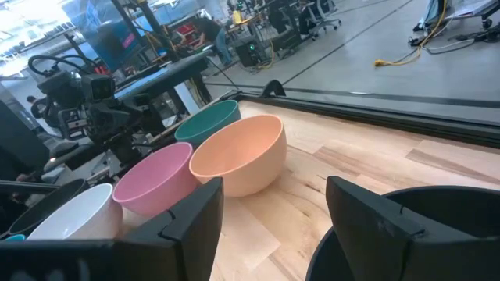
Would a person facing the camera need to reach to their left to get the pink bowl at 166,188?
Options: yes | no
no

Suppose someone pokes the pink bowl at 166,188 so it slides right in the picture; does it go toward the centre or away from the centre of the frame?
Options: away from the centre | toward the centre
toward the centre

